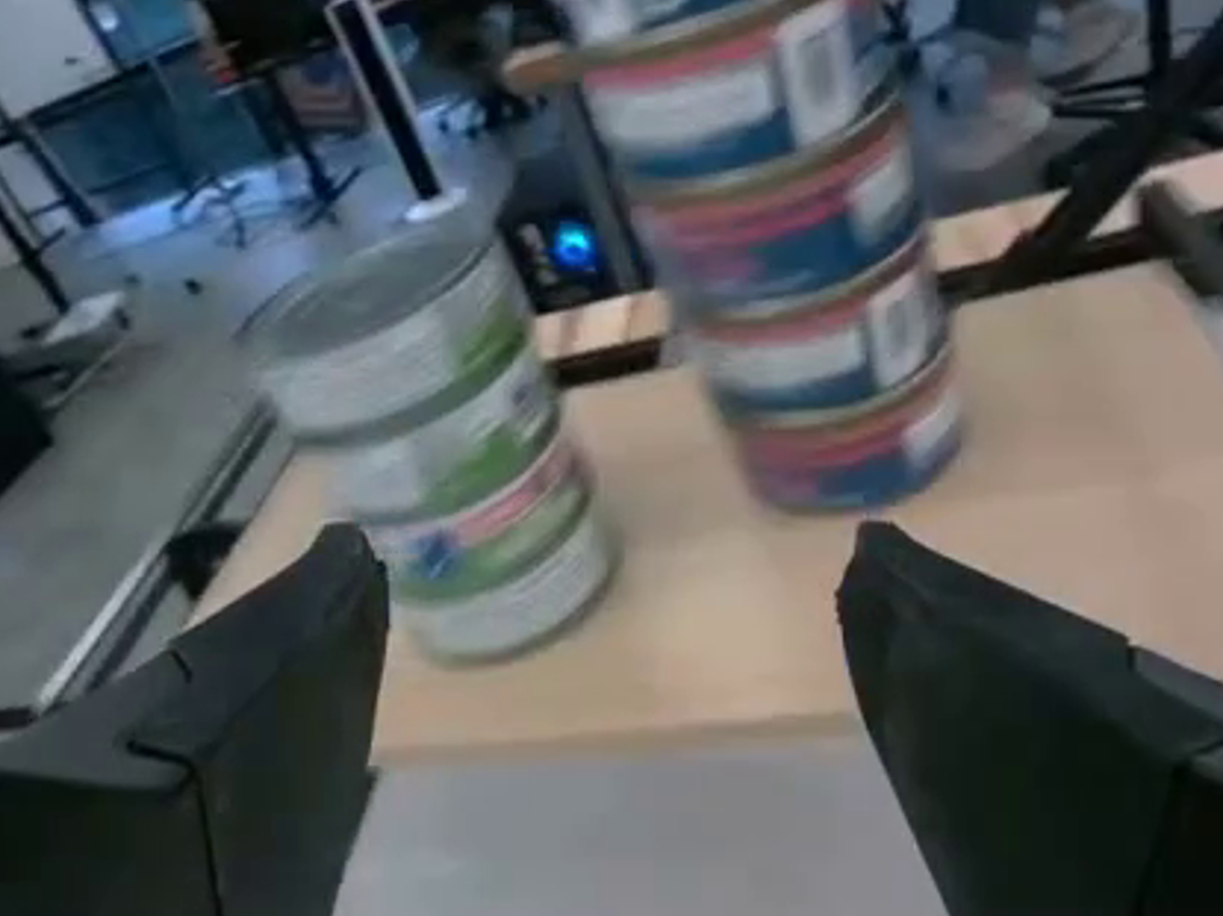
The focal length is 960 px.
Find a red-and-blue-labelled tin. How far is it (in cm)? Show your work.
Pixel: (764, 234)
Edges: (657, 264), (911, 177)
Size in the image = sqrt((911 - 657)^2 + (264 - 177)^2) = 268 px
Physical size ≈ 7.5 cm
Distance from the camera = focal length * physical size / size in the image = 960 * 7.5 / 268 = 26.9 cm
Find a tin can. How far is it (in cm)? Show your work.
Pixel: (838, 460)
Edges: (753, 483), (959, 412)
Size in the image = sqrt((959 - 753)^2 + (483 - 412)^2) = 218 px
Physical size ≈ 6.9 cm
Distance from the camera = focal length * physical size / size in the image = 960 * 6.9 / 218 = 30.4 cm
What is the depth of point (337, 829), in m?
0.086
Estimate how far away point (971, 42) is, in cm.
226.7
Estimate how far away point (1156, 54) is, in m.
2.275
